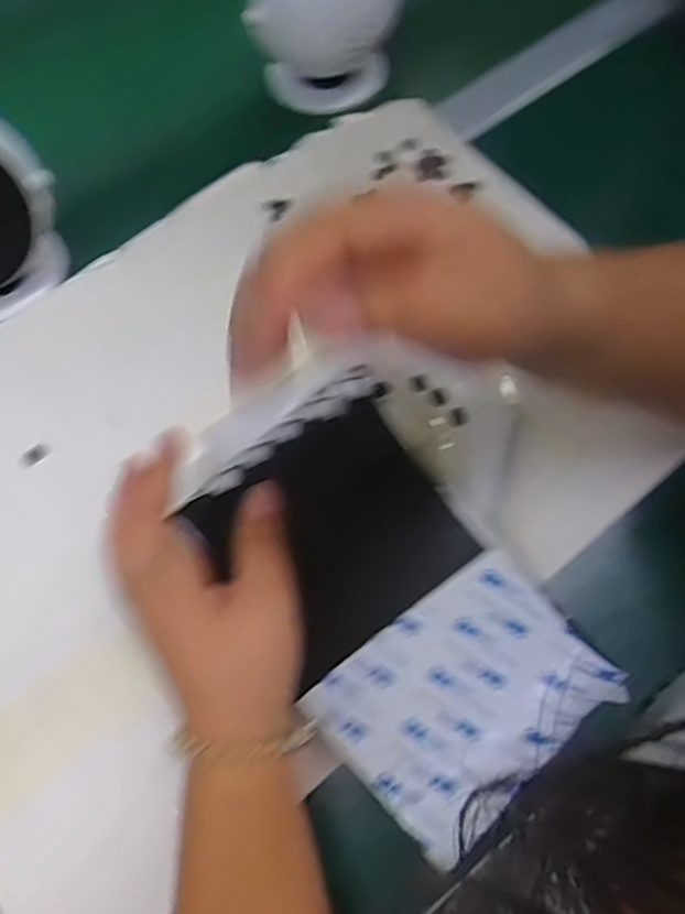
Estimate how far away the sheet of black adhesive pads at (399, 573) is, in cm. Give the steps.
Edges: (277, 378), (536, 772)
Actual size ≈ 23.2 cm
Size in pixels = sqrt((536 - 277)^2 + (772 - 378)^2) = 472 px
Focal length ≈ 670 px
Distance = focal length * actual size / size in pixels = 670 * 23.2 / 472 = 32.9 cm
